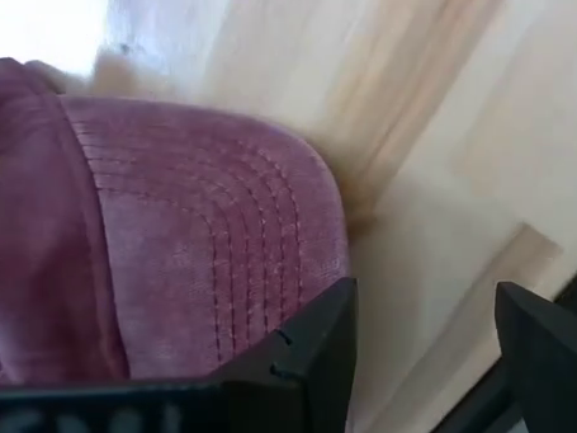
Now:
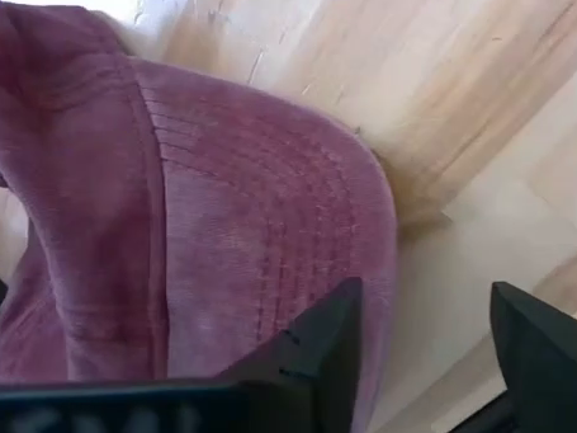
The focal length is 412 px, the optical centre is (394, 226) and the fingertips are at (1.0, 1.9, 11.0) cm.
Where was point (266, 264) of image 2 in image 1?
[215, 277]
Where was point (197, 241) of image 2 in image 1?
[142, 266]
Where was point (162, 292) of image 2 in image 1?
[114, 325]
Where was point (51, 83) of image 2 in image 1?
out of view
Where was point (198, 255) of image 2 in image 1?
[145, 281]
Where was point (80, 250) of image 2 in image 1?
[15, 292]
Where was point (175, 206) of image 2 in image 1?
[115, 233]
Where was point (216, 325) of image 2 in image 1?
[175, 352]
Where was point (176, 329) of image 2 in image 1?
[136, 363]
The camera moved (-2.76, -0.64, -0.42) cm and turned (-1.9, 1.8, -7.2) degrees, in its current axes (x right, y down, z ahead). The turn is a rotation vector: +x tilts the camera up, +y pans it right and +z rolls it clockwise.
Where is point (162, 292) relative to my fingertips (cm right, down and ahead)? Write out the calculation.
In image 1: (114, 325)
Lens distortion: small
Corrected for the turn = (114, 325) rotated by (1.9, -1.8, 7.2) degrees = (87, 276)
Shift in x = 87 - 162 = -75 px
Pixels from centre = 87 - 394 = -307 px
Depth = (focal length * move right - pixels from centre * move ahead) / shift = (412 * (-2.76) - (-307) * (-0.42)) / (-75) = (-1137.12 - 128.94) / (-75) = -1266.06 / (-75) = 16.9 cm
Right of the camera = (x - centre x) * depth / focal length = (162 - 394) * 16.9 / 412 = -9.5 cm
Down from the camera = (y - centre y) * depth / focal length = (292 - 226) * 16.9 / 412 = 2.7 cm
Offset = (right, down, depth) - fingertips = (-9.5, 2.7, 16.9) - (1.0, 1.9, 11.0) = (-10.5, 0.8, 5.9) cm
Would the fingertips close on that exact spot? no
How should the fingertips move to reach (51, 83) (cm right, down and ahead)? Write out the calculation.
In image 1: out of view, so can't triangulate
Depth by eye ~ 15.3 cm
Right of the camera ~ -12.9 cm
Down from the camera ~ -5.4 cm
Offset = (right, down, depth) - fingertips = (-12.9, -5.4, 15.3) - (1.0, 1.9, 11.0) = (-13.9, -7.3, 4.3) cm
Would the fingertips close on that exact spot? no
